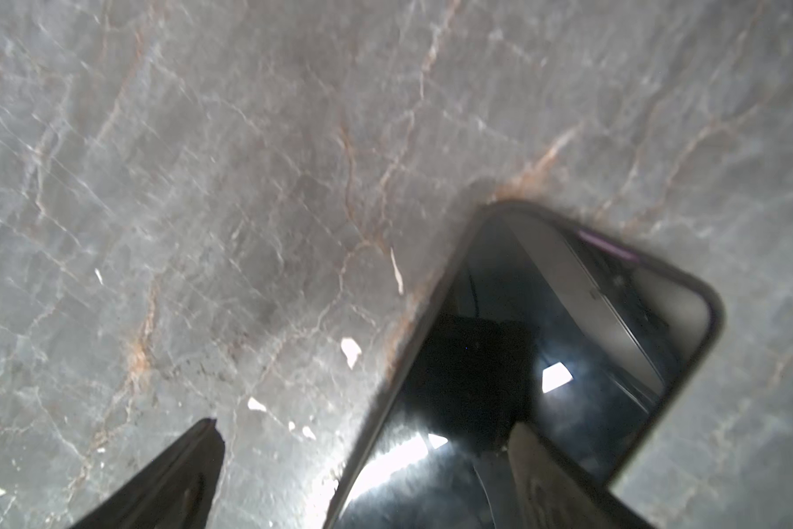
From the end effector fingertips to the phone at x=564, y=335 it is 7 centimetres.
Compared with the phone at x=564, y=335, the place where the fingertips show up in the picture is lower.
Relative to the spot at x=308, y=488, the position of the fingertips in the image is higher.
